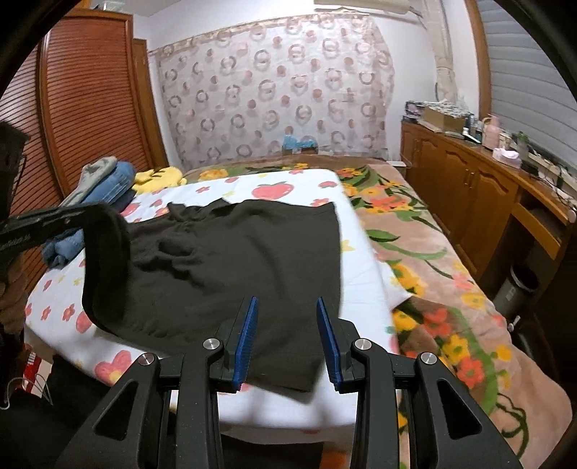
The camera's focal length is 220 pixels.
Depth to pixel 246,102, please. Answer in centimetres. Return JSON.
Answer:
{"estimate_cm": 170.4}
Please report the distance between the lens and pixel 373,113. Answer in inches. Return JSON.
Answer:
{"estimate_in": 63.7}
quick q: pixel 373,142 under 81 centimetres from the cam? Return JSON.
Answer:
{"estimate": false}
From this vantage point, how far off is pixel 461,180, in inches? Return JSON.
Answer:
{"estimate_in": 38.7}
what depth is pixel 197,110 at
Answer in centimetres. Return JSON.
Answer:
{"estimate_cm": 174.7}
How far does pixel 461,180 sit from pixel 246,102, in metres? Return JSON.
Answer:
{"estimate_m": 1.773}
